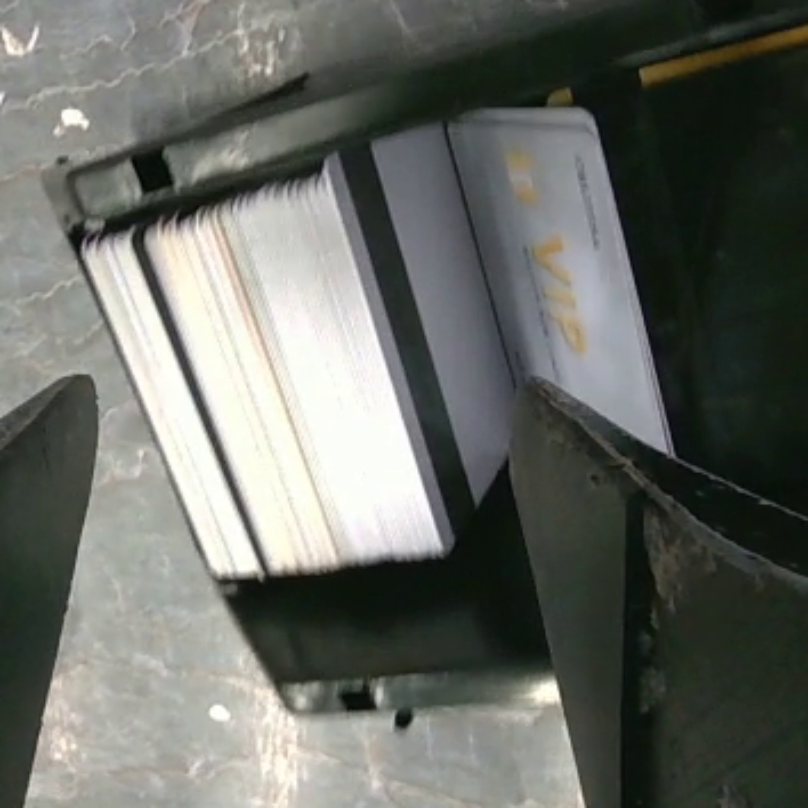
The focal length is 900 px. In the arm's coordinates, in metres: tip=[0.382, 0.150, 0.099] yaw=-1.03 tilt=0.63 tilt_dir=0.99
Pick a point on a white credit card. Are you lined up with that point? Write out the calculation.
White credit card: at (526, 213)
Going straight down, the gripper lands at: (344, 332)
Gap right in the picture ≈ 0.032 m
Gap up in the picture ≈ 0.018 m
Picture right, in the arm's axes = (cos(yaw), sin(yaw)) = (cos(-1.03), sin(-1.03)) = (0.515, -0.857)
Picture up, in the arm's axes = (-sin(yaw), cos(yaw)) = (0.857, 0.515)
Move = gap right × picture right + gap up × picture up = 0.032 × (0.515, -0.857) + 0.018 × (0.857, 0.515) = (0.032, -0.018) m
Target = tip + move = (0.382, 0.150) + (0.032, -0.018) = (0.414, 0.132) m
Length of the move = √(0.032² + (-0.018)²) = 0.037 m
Lined up (within 0.02 m)? 0.037 ≥ 0.02, so no
